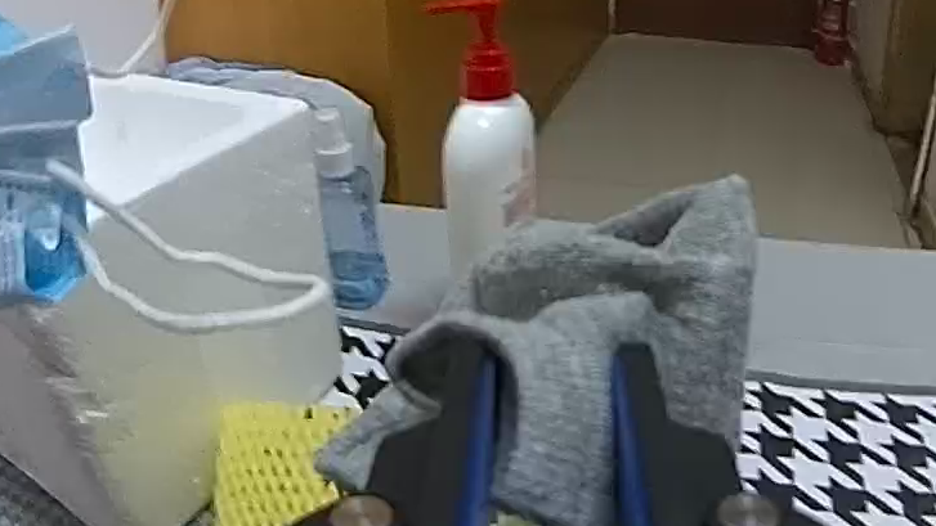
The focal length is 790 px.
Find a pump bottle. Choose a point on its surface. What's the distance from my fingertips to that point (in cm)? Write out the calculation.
Where the fingertips would meet: pixel (557, 378), depth: about 12.9 cm
Pump bottle: pixel (487, 175), depth: about 40.1 cm
Forward = object depth - fingertip depth = 40.1 - 12.9 = 27.2 cm
Right of the fingertips: about -3.4 cm
Down from the fingertips: about -2.9 cm
Distance = sqrt(forward^2 + right^2 + down^2) = sqrt(27.2^2 + (-3.4)^2 + (-2.9)^2) = 27.6 cm
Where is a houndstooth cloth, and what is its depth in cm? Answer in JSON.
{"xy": [873, 445], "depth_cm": 36.3}
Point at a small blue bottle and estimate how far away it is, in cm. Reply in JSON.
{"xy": [349, 226], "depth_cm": 47.4}
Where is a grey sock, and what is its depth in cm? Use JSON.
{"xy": [616, 304], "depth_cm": 12.6}
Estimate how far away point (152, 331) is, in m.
0.286
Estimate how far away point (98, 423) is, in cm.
26.0
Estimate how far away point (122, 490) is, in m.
0.274
